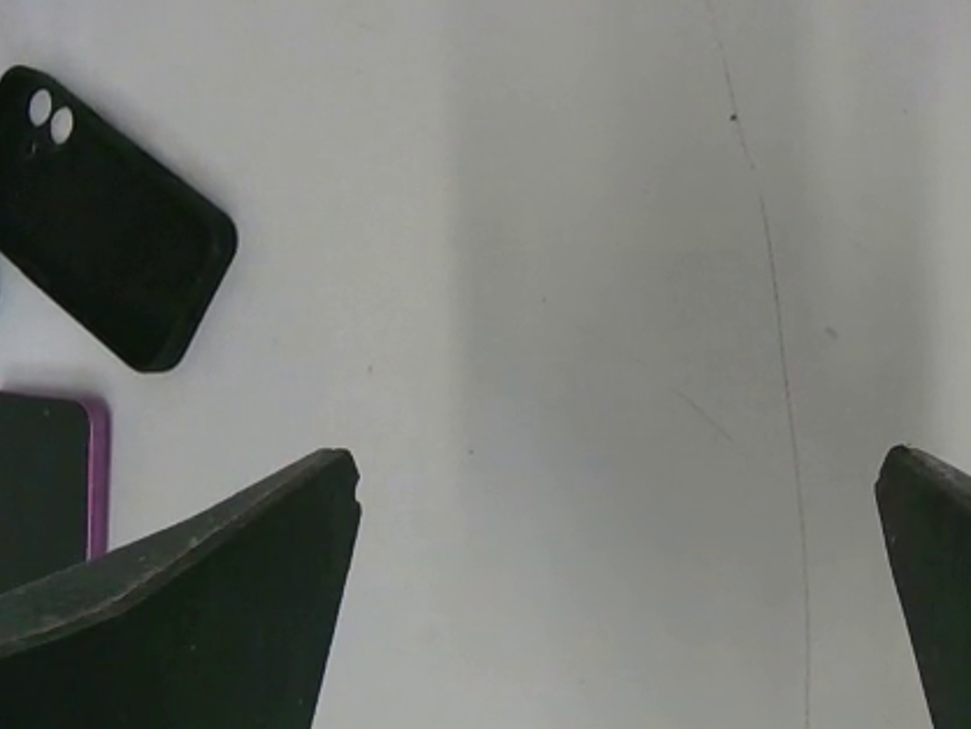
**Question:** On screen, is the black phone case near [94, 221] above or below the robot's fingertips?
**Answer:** above

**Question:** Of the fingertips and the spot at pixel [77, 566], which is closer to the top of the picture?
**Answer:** the fingertips

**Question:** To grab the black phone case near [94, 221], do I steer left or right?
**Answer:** left

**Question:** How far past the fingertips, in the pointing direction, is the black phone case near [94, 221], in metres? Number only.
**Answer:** 0.209

